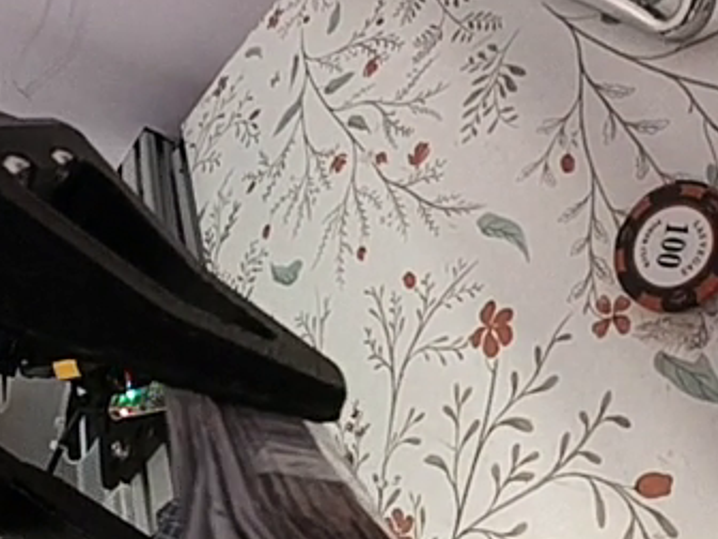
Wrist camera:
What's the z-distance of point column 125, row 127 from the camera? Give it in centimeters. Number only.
60.9

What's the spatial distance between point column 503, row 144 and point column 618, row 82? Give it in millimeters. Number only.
52

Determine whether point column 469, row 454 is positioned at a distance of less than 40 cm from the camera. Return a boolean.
true

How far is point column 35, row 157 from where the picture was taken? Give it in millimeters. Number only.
107

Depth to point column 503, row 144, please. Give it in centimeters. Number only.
27.5

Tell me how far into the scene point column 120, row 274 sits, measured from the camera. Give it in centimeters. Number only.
9.4

